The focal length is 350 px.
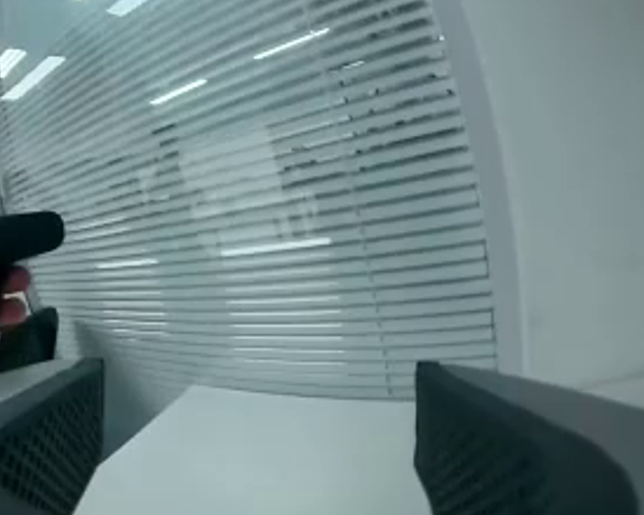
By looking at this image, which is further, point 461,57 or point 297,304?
point 297,304

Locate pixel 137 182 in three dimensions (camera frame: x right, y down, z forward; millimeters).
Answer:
(-343, -133, 593)

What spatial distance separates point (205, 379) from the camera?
0.666 meters

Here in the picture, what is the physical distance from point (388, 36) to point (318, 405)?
0.534 meters

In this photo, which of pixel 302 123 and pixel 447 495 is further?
pixel 302 123

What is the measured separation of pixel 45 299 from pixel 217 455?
711 millimetres

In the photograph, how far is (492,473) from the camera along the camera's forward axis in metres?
0.067

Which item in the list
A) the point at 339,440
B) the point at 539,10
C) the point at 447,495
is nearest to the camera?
the point at 447,495

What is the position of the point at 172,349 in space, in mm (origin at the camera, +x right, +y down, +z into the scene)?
(-292, 193, 676)

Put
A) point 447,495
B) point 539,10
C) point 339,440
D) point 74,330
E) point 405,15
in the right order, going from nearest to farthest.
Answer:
point 447,495 → point 539,10 → point 405,15 → point 339,440 → point 74,330

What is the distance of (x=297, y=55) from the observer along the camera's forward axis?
1.472 ft

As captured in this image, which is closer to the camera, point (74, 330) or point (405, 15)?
point (405, 15)

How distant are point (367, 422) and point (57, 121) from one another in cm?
85.0

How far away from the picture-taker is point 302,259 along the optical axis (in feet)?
1.768

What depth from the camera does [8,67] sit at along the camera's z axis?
640mm

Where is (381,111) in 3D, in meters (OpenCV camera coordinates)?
(0.084, -0.189, 0.446)

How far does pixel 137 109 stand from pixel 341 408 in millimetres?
607

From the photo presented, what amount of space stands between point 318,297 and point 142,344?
1.398 ft

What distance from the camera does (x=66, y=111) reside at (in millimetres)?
606

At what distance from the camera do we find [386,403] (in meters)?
0.514

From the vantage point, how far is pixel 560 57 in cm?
34.1

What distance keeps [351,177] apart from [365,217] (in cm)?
5.9

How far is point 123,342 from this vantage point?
72.5 cm
